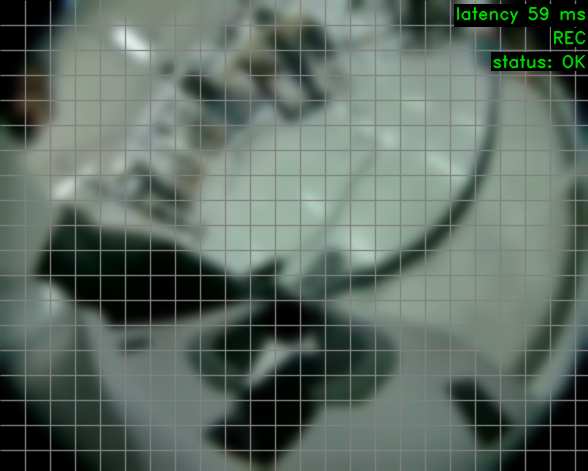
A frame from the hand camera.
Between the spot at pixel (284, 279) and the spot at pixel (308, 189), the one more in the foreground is the spot at pixel (284, 279).
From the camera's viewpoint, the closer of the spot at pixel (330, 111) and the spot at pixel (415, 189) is the spot at pixel (415, 189).
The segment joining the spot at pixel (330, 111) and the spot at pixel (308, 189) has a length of 31.3 inches.
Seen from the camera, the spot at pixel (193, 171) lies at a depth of 126.1 inches.
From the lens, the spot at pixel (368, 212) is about 17.6 inches away.
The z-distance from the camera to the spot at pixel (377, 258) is 14.9 inches.
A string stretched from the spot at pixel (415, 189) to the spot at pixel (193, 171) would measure 176.9 inches.
